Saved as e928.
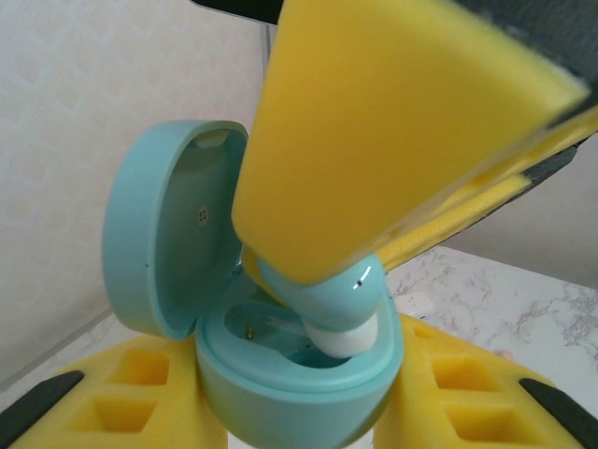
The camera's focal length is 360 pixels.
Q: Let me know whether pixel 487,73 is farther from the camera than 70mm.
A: no
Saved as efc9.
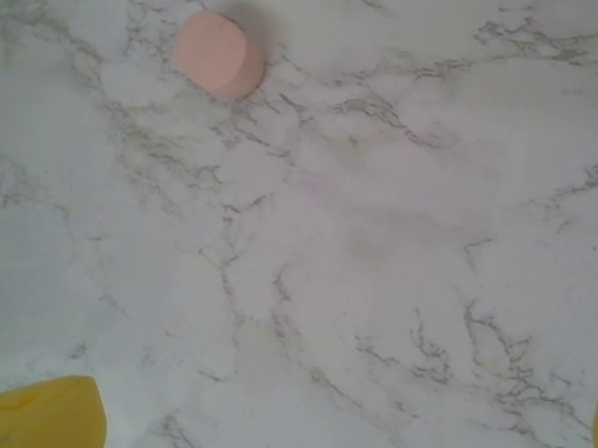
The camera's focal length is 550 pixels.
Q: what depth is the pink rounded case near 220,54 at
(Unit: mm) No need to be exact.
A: 306
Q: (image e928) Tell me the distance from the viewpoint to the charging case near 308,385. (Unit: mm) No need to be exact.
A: 53
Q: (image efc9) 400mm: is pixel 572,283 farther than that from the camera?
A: no
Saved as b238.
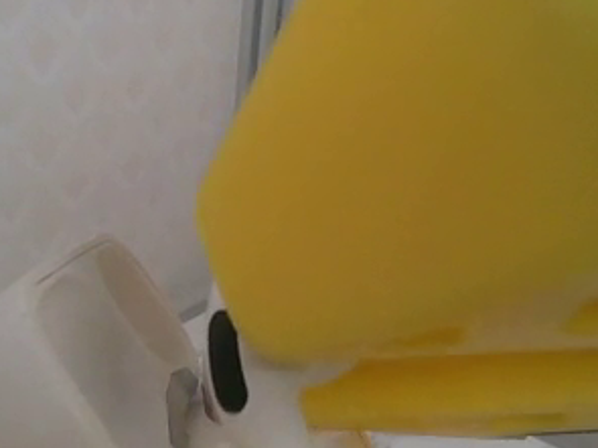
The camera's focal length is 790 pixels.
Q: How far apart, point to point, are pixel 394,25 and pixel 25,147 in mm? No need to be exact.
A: 564
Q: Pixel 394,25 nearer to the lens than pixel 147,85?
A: yes
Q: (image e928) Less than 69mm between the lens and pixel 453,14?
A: yes
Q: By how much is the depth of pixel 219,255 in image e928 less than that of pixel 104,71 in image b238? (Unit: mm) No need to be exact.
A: 523
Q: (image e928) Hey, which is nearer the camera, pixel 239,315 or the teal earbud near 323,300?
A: teal earbud near 323,300
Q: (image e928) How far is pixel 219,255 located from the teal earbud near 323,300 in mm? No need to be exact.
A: 50
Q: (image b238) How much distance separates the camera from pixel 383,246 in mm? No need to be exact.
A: 50
